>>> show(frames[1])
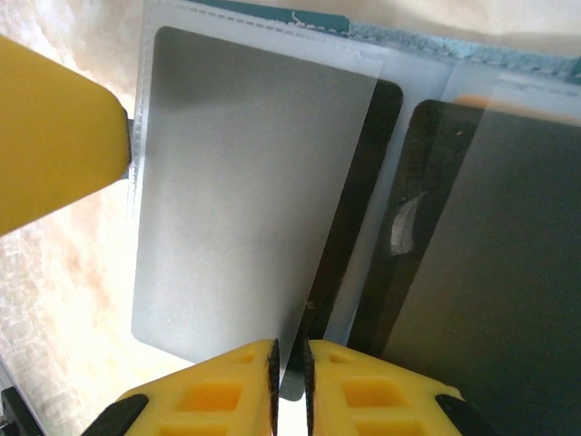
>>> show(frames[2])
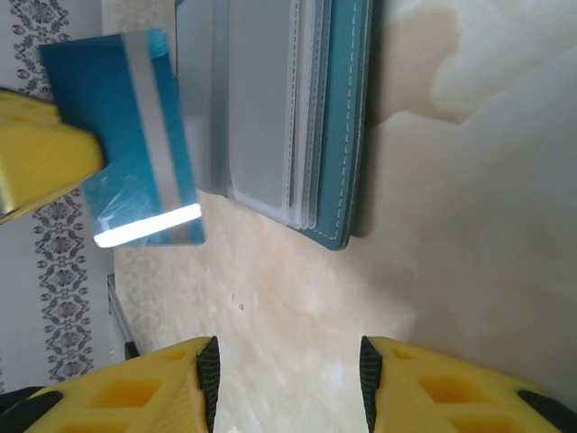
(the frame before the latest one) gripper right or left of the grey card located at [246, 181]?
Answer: right
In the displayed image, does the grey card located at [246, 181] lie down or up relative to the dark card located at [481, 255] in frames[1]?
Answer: up
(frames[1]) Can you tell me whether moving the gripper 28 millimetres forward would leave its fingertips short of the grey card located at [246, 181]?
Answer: no
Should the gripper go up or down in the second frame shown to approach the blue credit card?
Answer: up
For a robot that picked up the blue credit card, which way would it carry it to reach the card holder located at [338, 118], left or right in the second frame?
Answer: right
